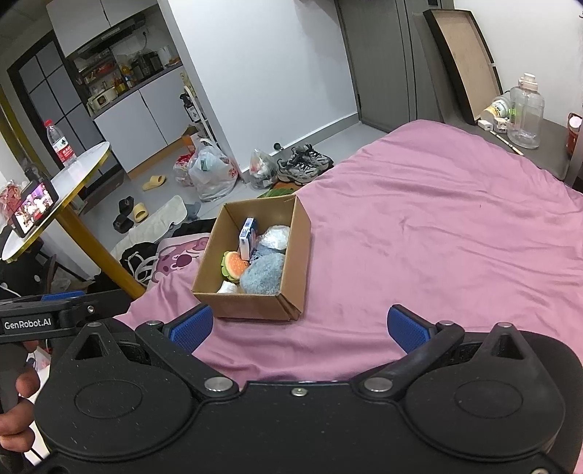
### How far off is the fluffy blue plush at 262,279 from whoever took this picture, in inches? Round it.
15 in.

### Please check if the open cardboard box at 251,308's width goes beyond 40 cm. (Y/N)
N.

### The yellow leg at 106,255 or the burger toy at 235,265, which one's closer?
The burger toy.

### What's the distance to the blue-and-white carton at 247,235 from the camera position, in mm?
474 mm.

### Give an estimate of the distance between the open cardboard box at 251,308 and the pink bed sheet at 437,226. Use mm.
346 mm.

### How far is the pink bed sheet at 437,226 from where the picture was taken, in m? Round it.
0.44 m.

